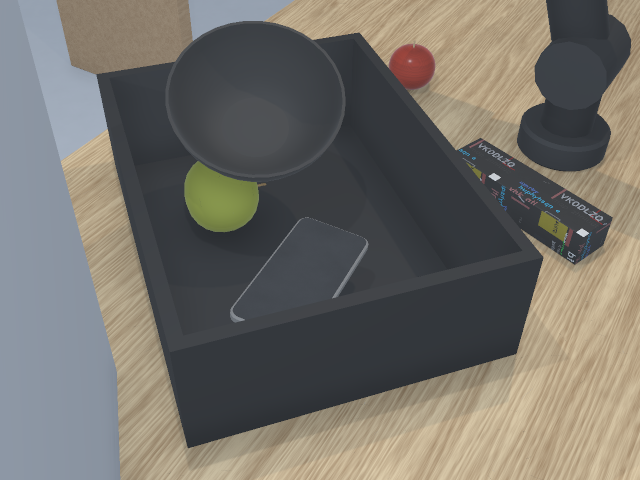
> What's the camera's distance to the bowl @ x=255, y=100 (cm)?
79.6 cm.
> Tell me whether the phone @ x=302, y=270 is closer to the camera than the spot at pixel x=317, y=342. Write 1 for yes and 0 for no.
0
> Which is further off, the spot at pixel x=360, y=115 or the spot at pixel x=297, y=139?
The spot at pixel x=360, y=115.
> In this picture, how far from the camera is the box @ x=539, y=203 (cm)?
79.0 cm.
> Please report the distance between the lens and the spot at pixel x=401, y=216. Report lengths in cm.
82.9 cm.
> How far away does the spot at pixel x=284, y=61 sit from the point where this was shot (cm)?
78.6 cm.
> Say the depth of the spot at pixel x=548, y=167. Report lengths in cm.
89.5 cm.
